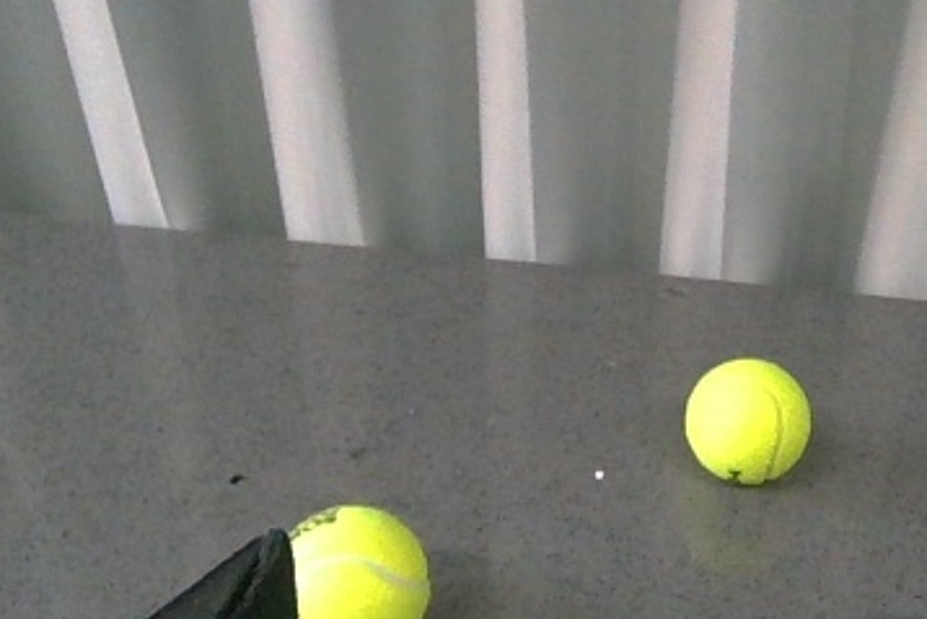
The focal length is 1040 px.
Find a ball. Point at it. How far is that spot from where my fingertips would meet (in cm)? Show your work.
Where the fingertips would meet: at (705, 578), depth ≈ 10.2 cm
Ball: at (747, 410), depth ≈ 52.9 cm
Forward = object depth − fingertip depth = 52.9 − 10.2 = 42.7 cm
Right of the fingertips ≈ 5.9 cm
Down from the fingertips ≈ 0.4 cm
Total distance = √(forward² + right² + down²) = √(42.7² + 5.9² + 0.4²) = 43.1 cm
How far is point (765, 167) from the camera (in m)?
0.71
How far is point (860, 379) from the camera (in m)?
0.66
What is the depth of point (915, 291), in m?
0.75
